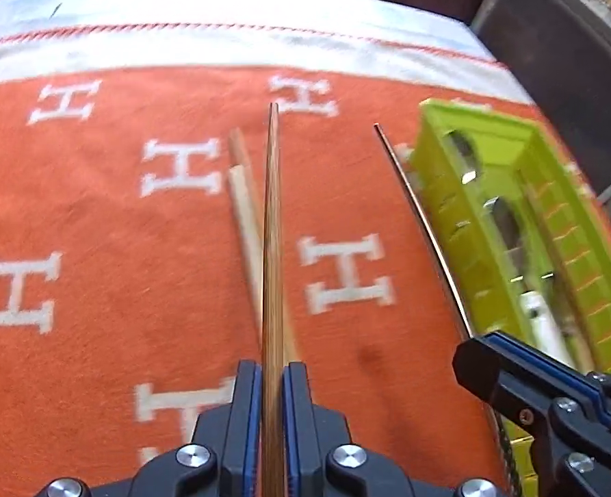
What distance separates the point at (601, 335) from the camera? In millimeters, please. 230
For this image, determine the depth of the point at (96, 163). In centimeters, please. 23
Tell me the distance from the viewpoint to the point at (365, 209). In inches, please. 10
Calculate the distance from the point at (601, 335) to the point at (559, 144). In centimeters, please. 23
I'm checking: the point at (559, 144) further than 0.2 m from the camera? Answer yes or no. yes
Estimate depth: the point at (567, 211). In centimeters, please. 27
